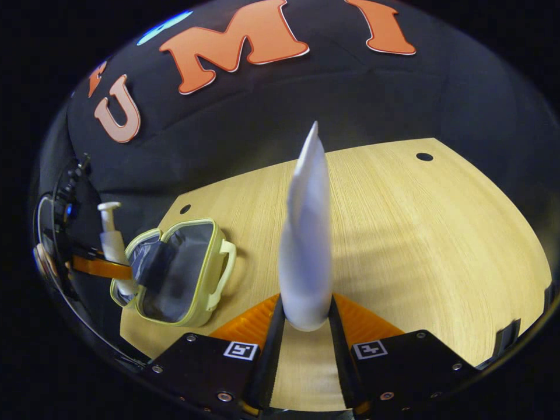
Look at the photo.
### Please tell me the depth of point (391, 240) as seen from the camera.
11.6 in

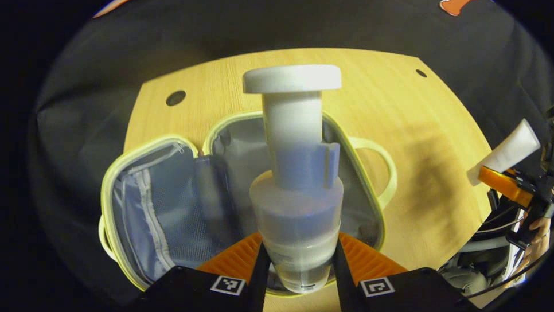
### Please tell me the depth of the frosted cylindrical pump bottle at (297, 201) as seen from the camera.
3.1 in

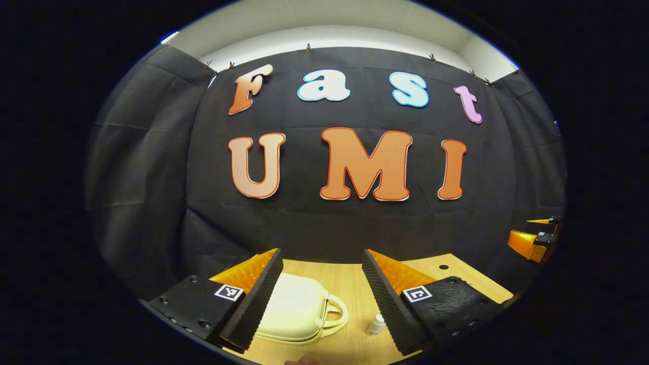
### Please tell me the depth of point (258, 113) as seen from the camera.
26.6 in

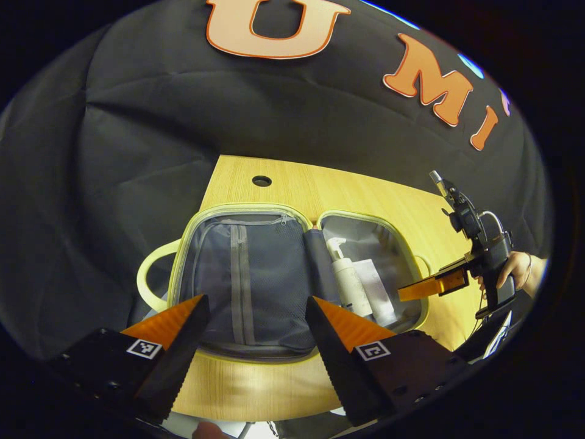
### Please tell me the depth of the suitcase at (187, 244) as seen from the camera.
11.1 in

